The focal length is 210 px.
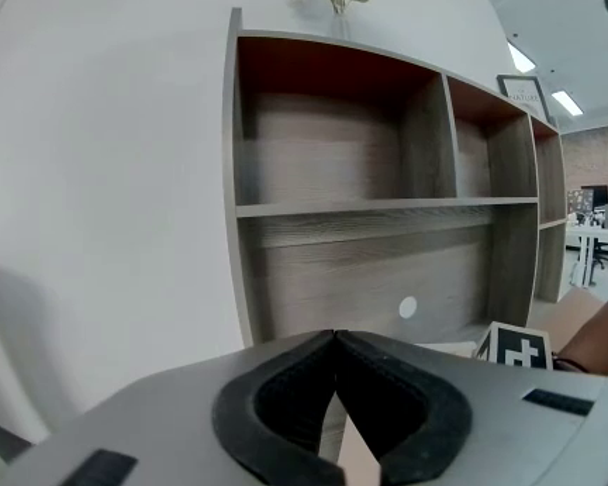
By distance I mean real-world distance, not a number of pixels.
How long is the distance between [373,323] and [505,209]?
1.535 feet

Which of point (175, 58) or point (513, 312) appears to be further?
point (513, 312)

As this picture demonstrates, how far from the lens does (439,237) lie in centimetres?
42.3

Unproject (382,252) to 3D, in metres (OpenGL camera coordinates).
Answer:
(0.153, -0.021, -0.400)

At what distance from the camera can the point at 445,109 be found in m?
0.256

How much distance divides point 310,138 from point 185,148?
21.8 cm

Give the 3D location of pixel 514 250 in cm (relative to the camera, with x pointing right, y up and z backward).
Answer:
(54.8, -2.7, -40.3)

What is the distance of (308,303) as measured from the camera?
39.1cm

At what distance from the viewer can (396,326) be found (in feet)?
1.422

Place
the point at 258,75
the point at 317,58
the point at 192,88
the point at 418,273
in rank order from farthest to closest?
1. the point at 418,273
2. the point at 192,88
3. the point at 258,75
4. the point at 317,58

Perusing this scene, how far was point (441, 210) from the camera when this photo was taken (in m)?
0.410

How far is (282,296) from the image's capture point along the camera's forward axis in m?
0.379

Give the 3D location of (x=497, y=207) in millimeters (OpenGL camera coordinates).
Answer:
(524, 91, -437)

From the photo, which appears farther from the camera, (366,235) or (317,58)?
(366,235)

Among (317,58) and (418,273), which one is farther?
(418,273)

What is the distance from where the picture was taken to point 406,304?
430 mm

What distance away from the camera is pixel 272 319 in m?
0.382

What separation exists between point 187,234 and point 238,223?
0.551 feet

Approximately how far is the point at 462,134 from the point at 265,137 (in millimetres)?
484

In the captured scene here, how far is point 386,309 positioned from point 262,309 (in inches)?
9.94

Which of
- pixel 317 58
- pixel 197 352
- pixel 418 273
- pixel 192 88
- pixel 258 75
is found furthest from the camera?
pixel 418 273

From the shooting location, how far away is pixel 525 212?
361 millimetres

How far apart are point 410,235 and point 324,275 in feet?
0.648
